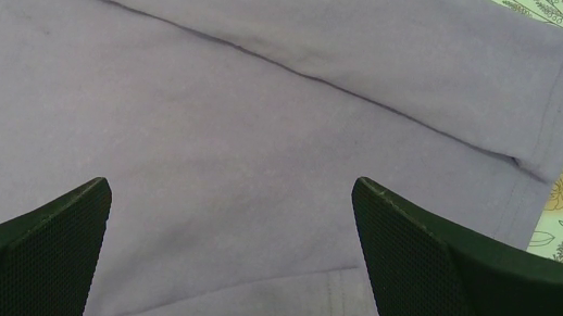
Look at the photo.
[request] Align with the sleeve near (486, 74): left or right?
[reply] Right.
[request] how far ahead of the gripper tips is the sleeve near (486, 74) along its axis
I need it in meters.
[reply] 0.107 m.
